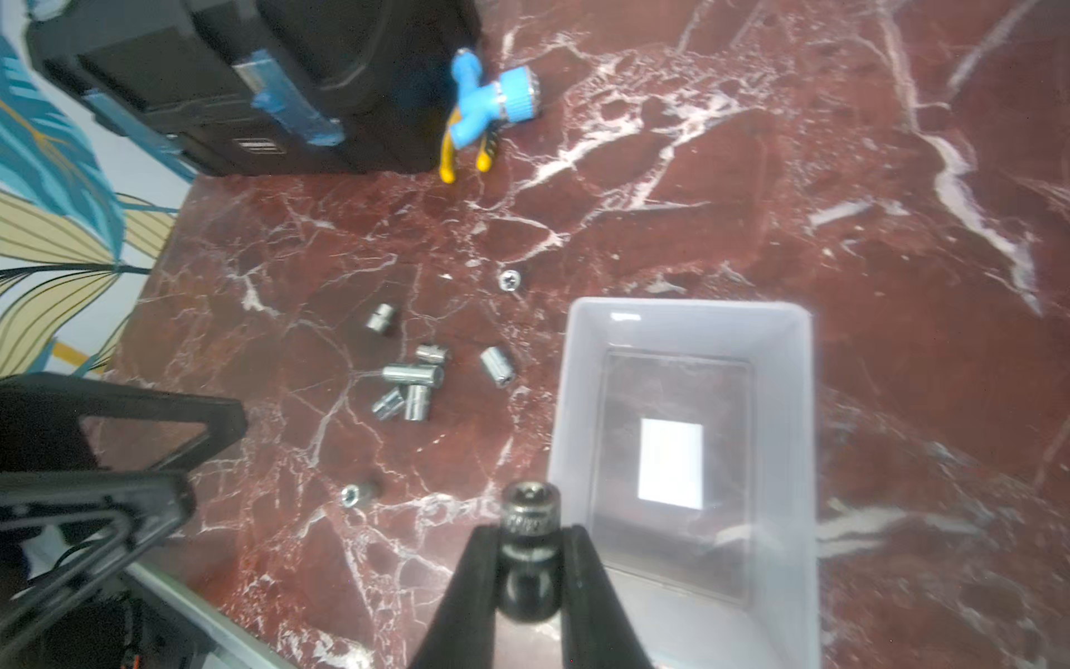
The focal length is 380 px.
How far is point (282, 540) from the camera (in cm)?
31.4
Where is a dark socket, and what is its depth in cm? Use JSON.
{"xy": [523, 504], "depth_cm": 8.5}
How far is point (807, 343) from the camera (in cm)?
16.4
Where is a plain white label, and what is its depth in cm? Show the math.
Location: (671, 459)
Endpoints: (639, 462), (702, 465)
Size in the image = √((702 - 639)² + (465 - 462)²) = 63 px
Actual size ≈ 3.7 cm
Distance from the camera = focal length · actual size / size in the image = 380 · 3.7 / 63 = 22.3 cm
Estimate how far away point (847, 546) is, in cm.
19.5
